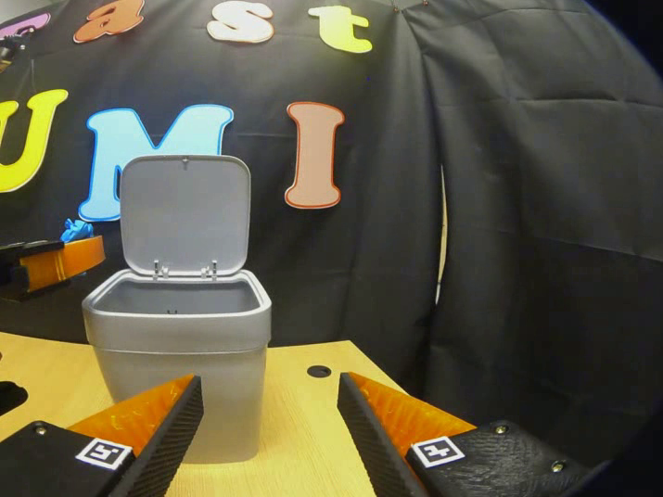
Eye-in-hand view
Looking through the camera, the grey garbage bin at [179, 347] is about 22.9 centimeters away.
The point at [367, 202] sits 77.3 centimeters from the camera.
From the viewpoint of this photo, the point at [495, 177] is 60.7 centimeters away.
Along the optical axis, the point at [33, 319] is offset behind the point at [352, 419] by 30.6 centimeters.
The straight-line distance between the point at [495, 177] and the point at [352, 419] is 68.4 centimeters.
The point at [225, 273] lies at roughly 42.0 centimeters from the camera.
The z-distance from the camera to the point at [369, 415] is 10.2 centimeters.
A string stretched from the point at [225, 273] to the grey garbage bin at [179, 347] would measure 20.2 centimeters.
